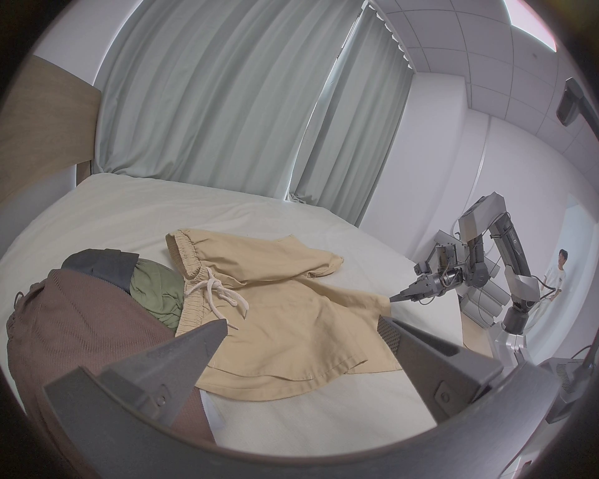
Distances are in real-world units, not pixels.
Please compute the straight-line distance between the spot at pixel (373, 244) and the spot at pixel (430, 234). Around 57.8 in.
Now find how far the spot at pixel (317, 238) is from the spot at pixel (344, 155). Around 50.9 in.
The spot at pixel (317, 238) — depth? Around 29.6 in.
